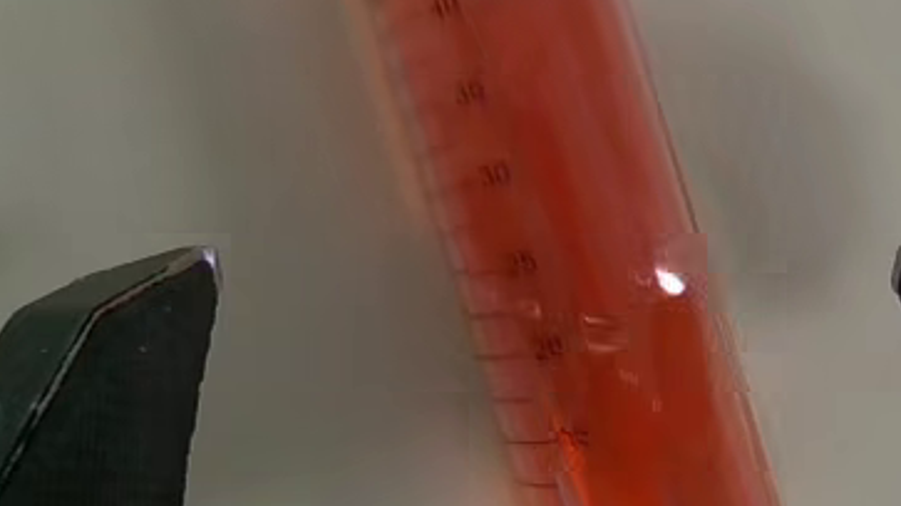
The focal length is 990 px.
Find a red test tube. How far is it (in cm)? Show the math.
Pixel: (544, 219)
Endpoints: (434, 234), (678, 167)
Apparent size = √((678 − 434)² + (234 − 167)²) = 253 px
Physical size ≈ 2.9 cm
Depth = focal length × physical size ÷ apparent size = 990 × 2.9 ÷ 253 = 11.3 cm
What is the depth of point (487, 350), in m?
0.112
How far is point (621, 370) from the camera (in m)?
0.106
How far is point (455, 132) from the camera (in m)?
0.107
